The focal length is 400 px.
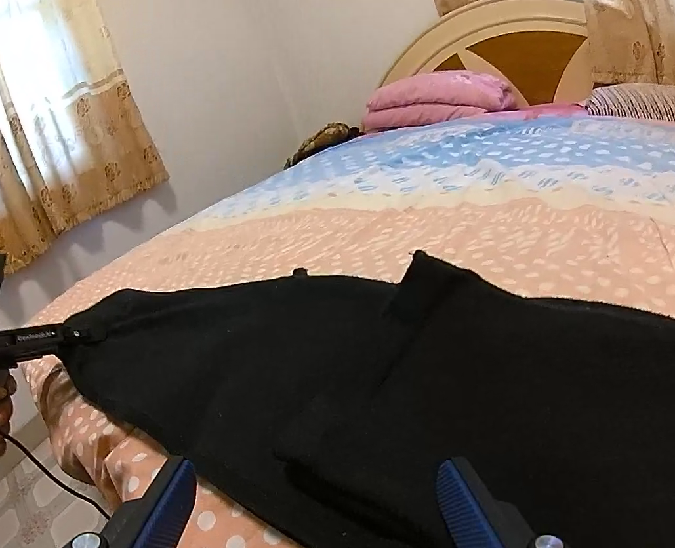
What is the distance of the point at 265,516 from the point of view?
13.0 cm

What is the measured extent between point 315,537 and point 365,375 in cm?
7.1

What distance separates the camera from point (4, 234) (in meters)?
1.173

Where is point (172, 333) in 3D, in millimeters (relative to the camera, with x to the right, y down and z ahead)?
(-126, 42, 290)

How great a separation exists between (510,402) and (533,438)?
0.055ft

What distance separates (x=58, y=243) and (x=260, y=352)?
63.15 inches

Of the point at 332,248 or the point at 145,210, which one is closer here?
the point at 332,248

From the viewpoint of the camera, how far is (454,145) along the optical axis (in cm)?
82.2

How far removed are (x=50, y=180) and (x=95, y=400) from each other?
1491mm

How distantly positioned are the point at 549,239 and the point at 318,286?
0.183 meters

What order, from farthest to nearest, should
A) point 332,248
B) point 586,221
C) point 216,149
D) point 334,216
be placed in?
1. point 216,149
2. point 334,216
3. point 332,248
4. point 586,221

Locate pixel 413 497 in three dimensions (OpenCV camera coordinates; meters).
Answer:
(0.025, 0.070, 0.112)

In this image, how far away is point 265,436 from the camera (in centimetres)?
16.6

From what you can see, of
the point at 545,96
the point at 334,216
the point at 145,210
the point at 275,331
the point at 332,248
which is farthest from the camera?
the point at 145,210

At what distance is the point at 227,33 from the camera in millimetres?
1944

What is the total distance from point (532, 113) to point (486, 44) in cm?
53.8

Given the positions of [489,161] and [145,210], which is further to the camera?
[145,210]

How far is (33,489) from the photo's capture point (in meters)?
1.085

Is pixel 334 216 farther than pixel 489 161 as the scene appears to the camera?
No

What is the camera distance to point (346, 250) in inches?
15.25

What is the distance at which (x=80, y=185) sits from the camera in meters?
1.398

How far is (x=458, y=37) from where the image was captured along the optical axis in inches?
61.30

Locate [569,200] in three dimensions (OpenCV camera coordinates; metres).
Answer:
(0.235, -0.086, 0.360)
